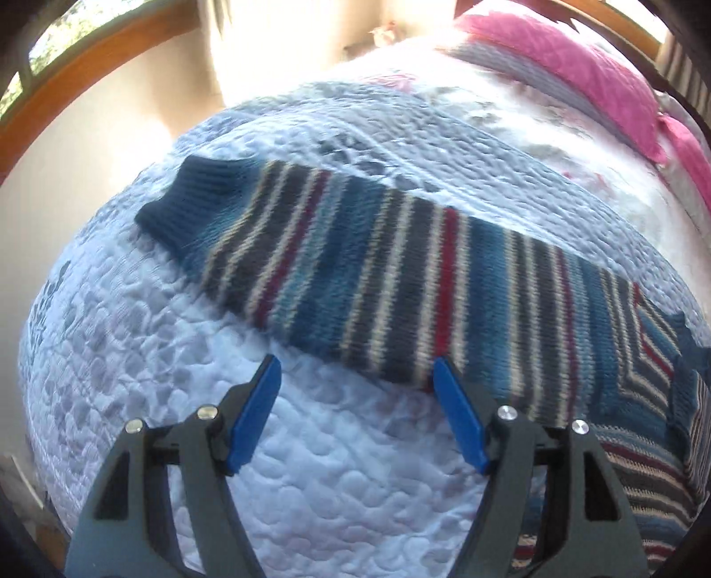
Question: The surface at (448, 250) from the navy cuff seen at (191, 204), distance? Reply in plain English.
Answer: Somewhere around 207 mm.

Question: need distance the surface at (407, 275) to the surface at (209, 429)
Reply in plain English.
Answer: approx 143 mm

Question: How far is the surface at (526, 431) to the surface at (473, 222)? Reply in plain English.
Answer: Around 171 mm, point to point.

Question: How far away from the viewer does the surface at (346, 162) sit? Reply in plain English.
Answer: It's 232 mm away.

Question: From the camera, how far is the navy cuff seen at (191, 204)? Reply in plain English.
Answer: Around 188 mm.

